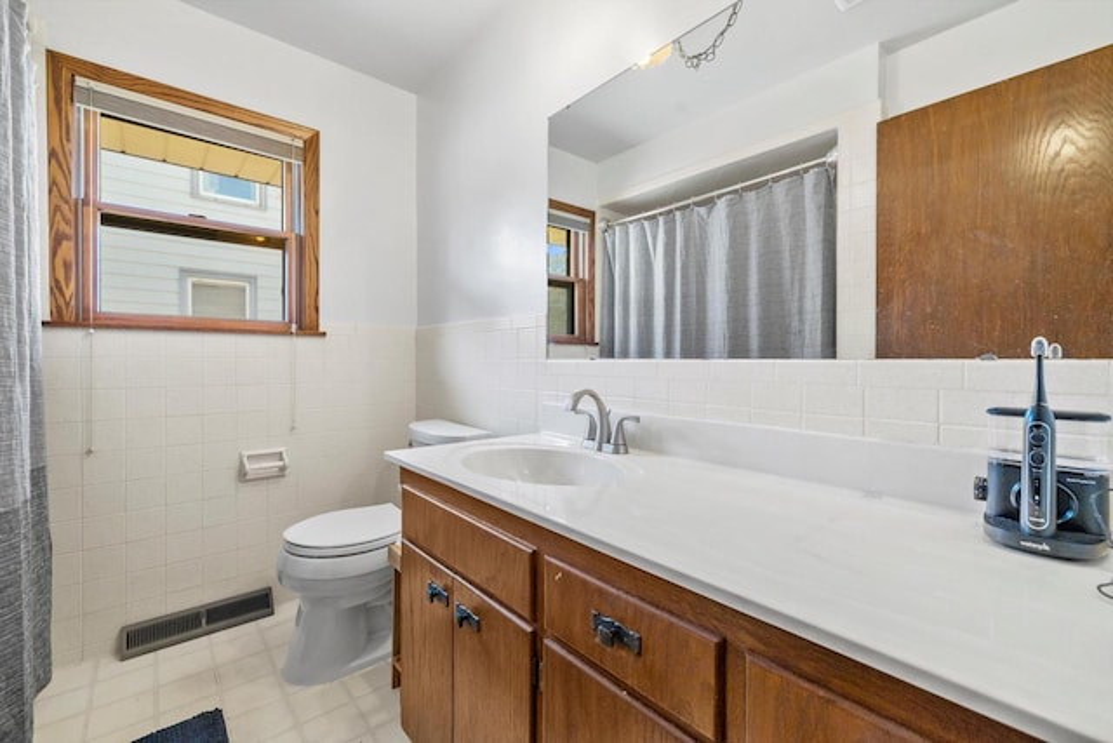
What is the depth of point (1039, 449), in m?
0.620
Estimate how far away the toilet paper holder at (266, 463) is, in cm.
202.9
